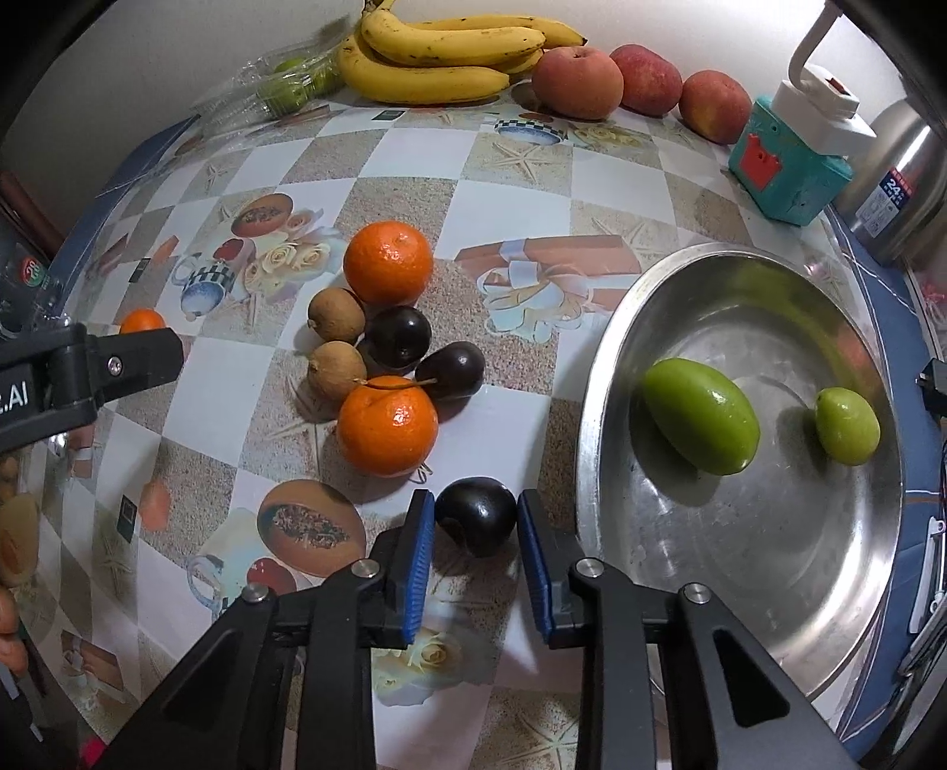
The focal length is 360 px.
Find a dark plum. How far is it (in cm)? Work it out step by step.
Location: (476, 522)
Edge pixels: (448, 485), (508, 540)
Size in pixels = sqrt((508 - 448)**2 + (540 - 485)**2) = 81 px
Actual size ~ 2.8 cm
Distance from the camera = focal length * actual size / size in pixels = 360 * 2.8 / 81 = 12.4 cm
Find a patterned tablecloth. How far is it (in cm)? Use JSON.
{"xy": [521, 207], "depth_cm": 17.9}
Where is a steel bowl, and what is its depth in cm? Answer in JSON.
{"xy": [598, 379], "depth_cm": 11.7}
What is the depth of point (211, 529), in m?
0.135
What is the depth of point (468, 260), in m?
0.170
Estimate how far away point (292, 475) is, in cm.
14.3
